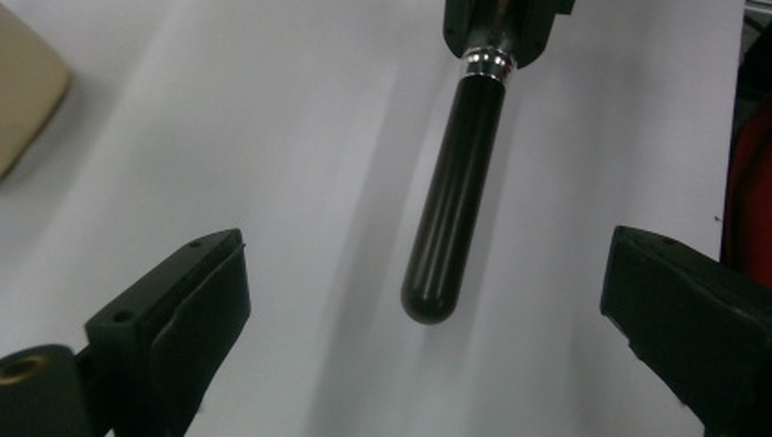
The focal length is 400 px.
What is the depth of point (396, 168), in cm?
17.7
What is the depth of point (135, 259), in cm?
16.6
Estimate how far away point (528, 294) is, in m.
0.16
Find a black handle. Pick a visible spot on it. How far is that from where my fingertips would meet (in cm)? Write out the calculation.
Where the fingertips would meet: at (420, 244), depth ≈ 11.4 cm
Black handle: at (446, 228), depth ≈ 11.3 cm
Forward = object depth - fingertip depth = 11.3 - 11.4 = -0.1 cm
Right of the fingertips ≈ 0.8 cm
Down from the fingertips ≈ -0.5 cm
Straight-line distance = sqrt(forward^2 + right^2 + down^2) = sqrt((-0.1)^2 + 0.8^2 + (-0.5)^2) = 0.9 cm
